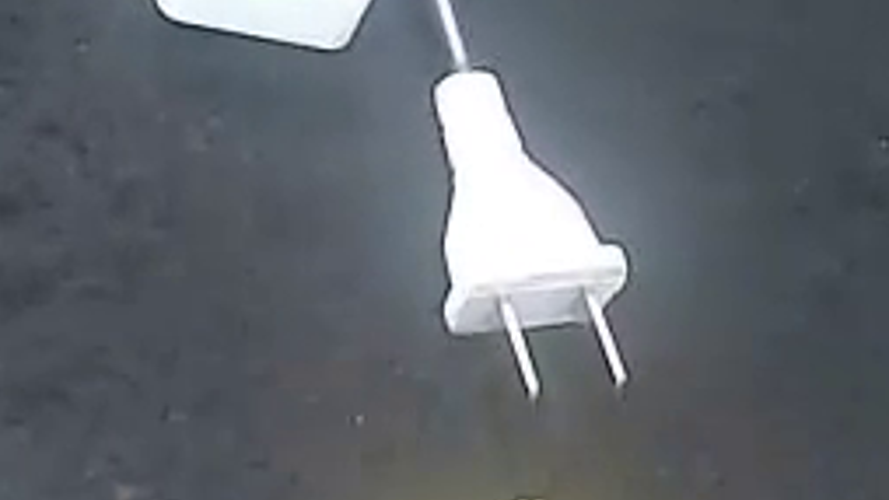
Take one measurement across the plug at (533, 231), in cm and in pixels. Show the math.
Real size: about 2.0 cm
Opposite edges: (445, 236), (592, 229)
Apparent size = sqrt((592 - 445)^2 + (236 - 229)^2) = 147 px
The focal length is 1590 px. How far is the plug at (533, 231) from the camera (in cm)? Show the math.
Depth = focal length * real size / apparent size = 1590 * 2.0 / 147 = 21.6 cm
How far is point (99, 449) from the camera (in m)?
0.202
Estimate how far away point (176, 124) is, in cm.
22.7
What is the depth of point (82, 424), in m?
0.203
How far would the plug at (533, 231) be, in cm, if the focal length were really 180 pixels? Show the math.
Depth = focal length * real size / apparent size = 180 * 2.0 / 147 = 2.4 cm
